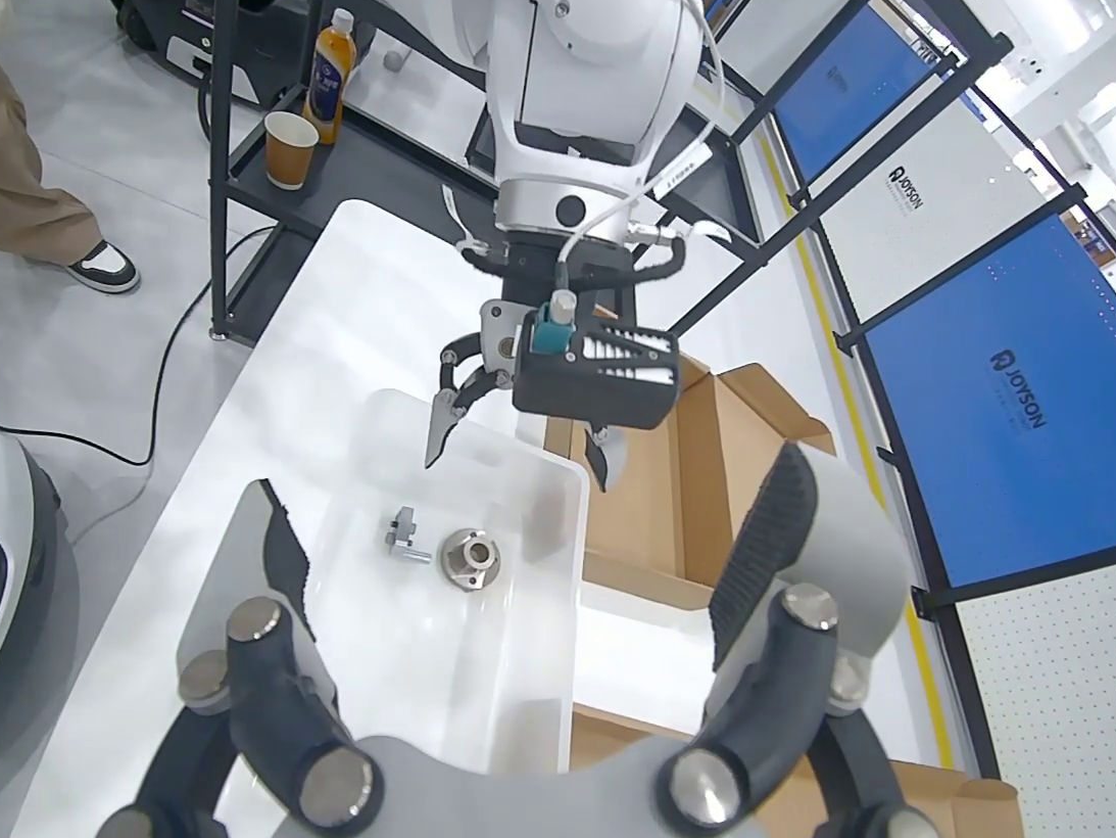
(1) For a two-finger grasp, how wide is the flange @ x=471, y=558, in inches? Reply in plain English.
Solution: The span of the flange @ x=471, y=558 from edge to edge is 1.9 in.
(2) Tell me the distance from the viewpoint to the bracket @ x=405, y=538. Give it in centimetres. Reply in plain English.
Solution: The bracket @ x=405, y=538 appears at a camera distance of 40.3 cm.
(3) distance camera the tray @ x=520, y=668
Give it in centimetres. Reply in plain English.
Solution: Along the camera's viewing axis, the tray @ x=520, y=668 is 39.7 cm out.
